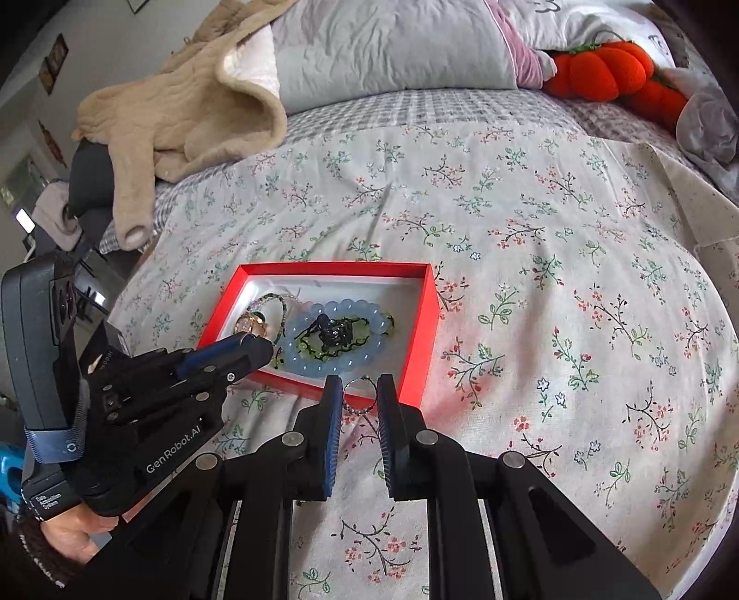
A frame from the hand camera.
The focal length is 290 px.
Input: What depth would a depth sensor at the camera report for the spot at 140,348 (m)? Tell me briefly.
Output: The camera depth at the spot at 140,348 is 0.320 m.
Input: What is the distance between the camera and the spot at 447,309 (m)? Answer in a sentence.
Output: The range from the camera to the spot at 447,309 is 0.219 m.
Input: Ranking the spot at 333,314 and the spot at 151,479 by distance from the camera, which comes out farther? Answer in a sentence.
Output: Of the spot at 333,314 and the spot at 151,479, the more distant from the viewpoint is the spot at 333,314.
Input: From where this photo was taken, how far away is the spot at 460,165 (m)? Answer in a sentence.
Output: The distance between the lens and the spot at 460,165 is 0.324 m.
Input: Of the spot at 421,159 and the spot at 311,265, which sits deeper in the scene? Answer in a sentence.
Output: In terms of distance to the camera, between the spot at 421,159 and the spot at 311,265 the larger belongs to the spot at 421,159.
